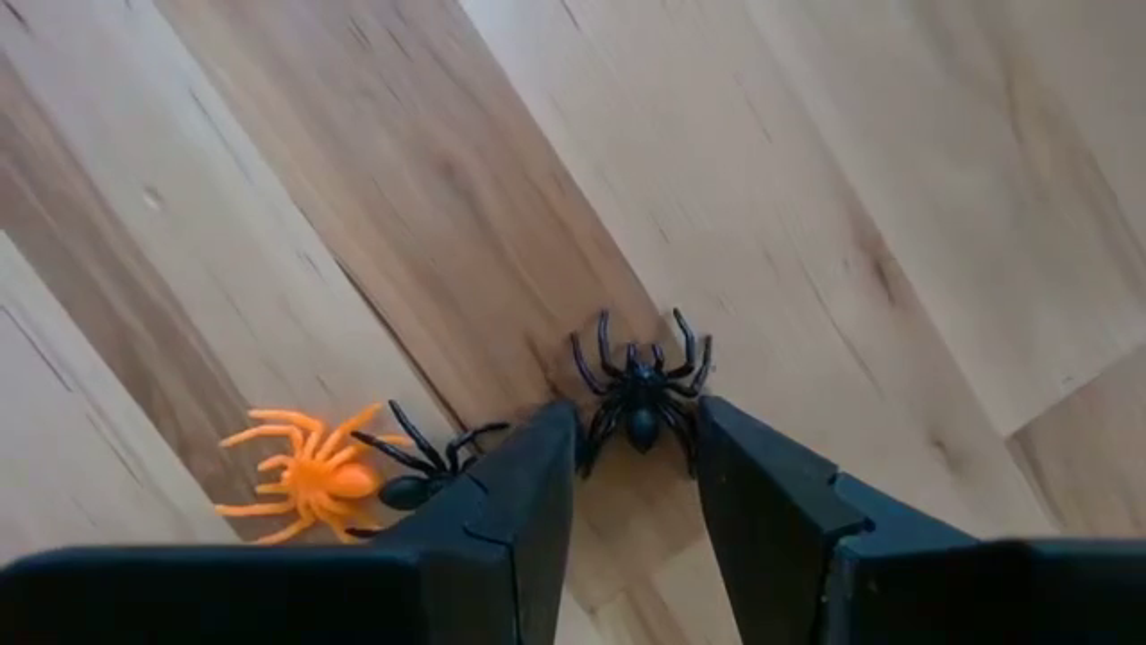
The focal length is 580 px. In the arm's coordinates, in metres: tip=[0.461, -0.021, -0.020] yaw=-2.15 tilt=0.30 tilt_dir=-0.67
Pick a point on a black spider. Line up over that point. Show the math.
Black spider: pixel (640, 389)
Going straight down, the gripper lands at: (639, 421)
Offset right in the image ≈ -0.001 m
Offset up in the image ≈ 0.009 m
Image right, in the arm's axes = (cos(yaw), sin(yaw)) = (cos(-2.15), sin(-2.15)) = (-0.547, -0.837)
Image up, in the arm's axes = (-sin(yaw), cos(yaw)) = (0.837, -0.547)
Move = offset right * image right + offset up * image up = -0.001 * (-0.547, -0.837) + 0.009 * (0.837, -0.547) = (0.008, -0.004) m
Target = tip + move = (0.461, -0.021) + (0.008, -0.004) = (0.469, -0.025) m
Length of the move = sqrt(0.008^2 + (-0.004)^2) = 0.009 m
Lined up before the move (within 0.02 m)? 0.009 < 0.02, so yes
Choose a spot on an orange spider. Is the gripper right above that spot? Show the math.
Orange spider: pixel (308, 475)
Going straight down, the gripper lands at: (639, 421)
Offset right in the image ≈ -0.054 m
Offset up in the image ≈ -0.005 m
Image right, in the arm's axes = (cos(yaw), sin(yaw)) = (cos(-2.15), sin(-2.15)) = (-0.547, -0.837)
Image up, in the arm's axes = (-sin(yaw), cos(yaw)) = (0.837, -0.547)
Move = offset right * image right + offset up * image up = -0.054 * (-0.547, -0.837) + (-0.005) * (0.837, -0.547) = (0.025, 0.048) m
Target = tip + move = (0.461, -0.021) + (0.025, 0.048) = (0.486, 0.027) m
Length of the move = sqrt(0.025^2 + 0.048^2) = 0.054 m
Lined up (within 0.02 m)? 0.054 >= 0.02, so no
